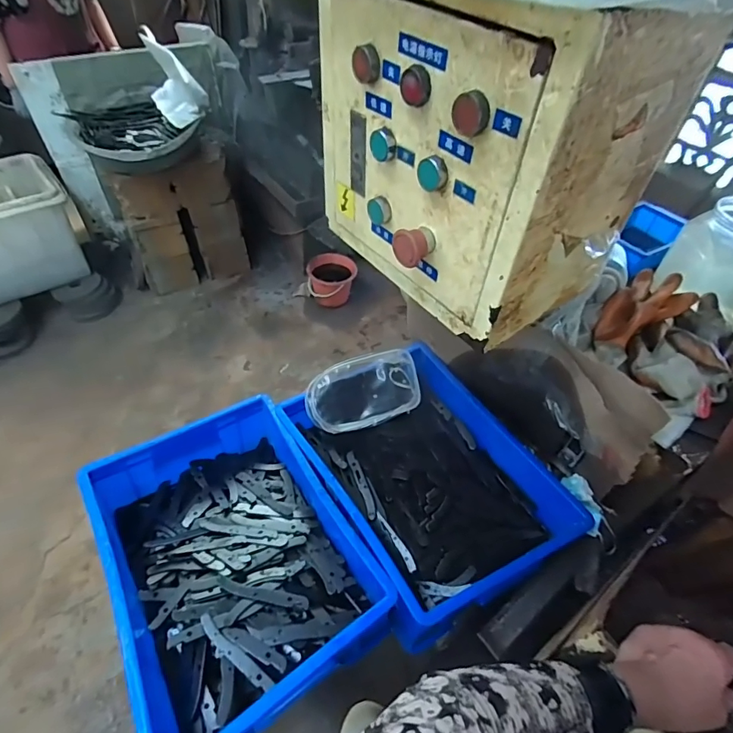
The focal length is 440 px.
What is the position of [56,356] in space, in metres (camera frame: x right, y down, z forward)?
(-1.196, -0.038, 1.716)

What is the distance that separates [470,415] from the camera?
2.531 feet

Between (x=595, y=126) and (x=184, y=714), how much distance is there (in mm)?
739

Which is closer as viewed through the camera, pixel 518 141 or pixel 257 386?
pixel 518 141

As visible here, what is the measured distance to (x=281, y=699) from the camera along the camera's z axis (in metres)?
0.480

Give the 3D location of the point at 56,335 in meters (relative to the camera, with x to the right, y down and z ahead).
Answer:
(-1.322, -0.133, 1.900)

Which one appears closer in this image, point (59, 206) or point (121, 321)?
point (59, 206)

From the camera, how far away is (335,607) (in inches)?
24.14

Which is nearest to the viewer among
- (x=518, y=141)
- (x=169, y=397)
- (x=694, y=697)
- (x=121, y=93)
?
(x=518, y=141)

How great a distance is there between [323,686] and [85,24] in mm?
2588

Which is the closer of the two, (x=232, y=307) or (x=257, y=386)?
(x=257, y=386)

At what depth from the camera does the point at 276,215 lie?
2131mm

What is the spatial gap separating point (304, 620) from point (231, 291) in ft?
5.797

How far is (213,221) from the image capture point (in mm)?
1924

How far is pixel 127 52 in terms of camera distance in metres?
1.749

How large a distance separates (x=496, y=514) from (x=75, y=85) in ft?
7.149

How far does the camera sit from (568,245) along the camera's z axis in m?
0.420

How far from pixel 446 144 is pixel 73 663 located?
1.460 m

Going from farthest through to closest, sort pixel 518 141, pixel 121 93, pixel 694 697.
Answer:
pixel 121 93, pixel 694 697, pixel 518 141

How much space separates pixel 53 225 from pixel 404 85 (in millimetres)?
1887

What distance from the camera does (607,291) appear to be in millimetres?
644

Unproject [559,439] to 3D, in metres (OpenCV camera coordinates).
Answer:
(0.302, 0.115, 0.695)

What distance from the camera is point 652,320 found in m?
0.612
